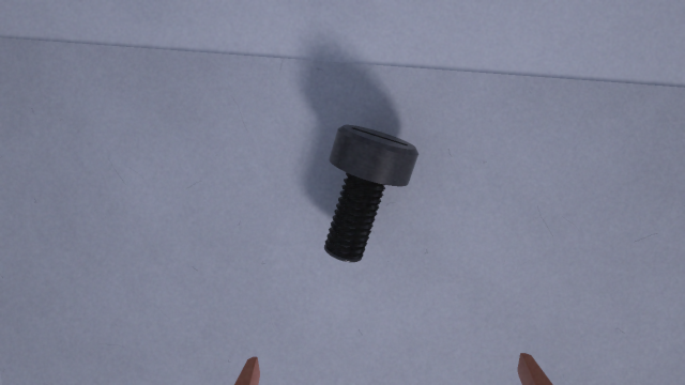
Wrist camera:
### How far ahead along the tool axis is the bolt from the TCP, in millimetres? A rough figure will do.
83 millimeters

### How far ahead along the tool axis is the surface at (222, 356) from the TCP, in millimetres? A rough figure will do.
98 millimeters

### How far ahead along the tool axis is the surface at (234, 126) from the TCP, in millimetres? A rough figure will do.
124 millimeters

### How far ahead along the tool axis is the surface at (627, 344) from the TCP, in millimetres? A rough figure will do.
75 millimeters

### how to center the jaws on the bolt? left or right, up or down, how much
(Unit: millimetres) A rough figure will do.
Left by 7 millimeters, then up by 15 millimeters

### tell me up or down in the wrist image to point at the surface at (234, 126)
Up

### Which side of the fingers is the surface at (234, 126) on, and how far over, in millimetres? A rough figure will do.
Left by 71 millimeters

